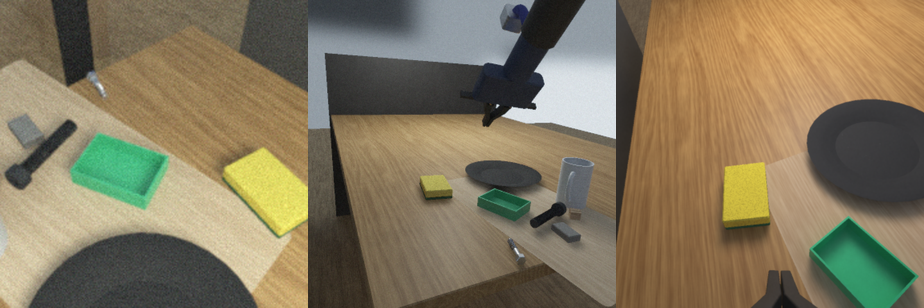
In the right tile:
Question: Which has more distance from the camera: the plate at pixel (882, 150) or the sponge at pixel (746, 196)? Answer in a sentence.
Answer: Given the sponge at pixel (746, 196) and the plate at pixel (882, 150), the farther one from the lens is the plate.

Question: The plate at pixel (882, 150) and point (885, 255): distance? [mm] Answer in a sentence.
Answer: The segment joining the plate at pixel (882, 150) and point (885, 255) has a length of 187 millimetres.

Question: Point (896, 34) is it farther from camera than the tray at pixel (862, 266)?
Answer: yes

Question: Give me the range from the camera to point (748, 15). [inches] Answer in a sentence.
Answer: The range from the camera to point (748, 15) is 36.4 inches.

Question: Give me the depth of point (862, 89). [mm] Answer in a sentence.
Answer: The distance between the lens and point (862, 89) is 599 millimetres.

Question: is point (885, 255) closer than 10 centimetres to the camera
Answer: no

